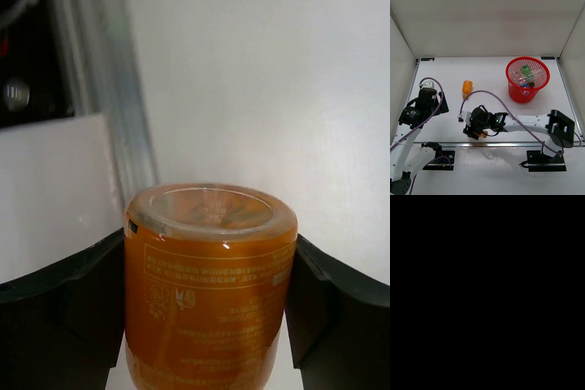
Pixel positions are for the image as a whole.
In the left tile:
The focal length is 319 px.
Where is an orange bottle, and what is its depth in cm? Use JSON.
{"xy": [209, 277], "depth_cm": 9.7}
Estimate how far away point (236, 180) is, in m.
0.243
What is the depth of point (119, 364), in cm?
24.6
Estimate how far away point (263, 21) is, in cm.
24.0
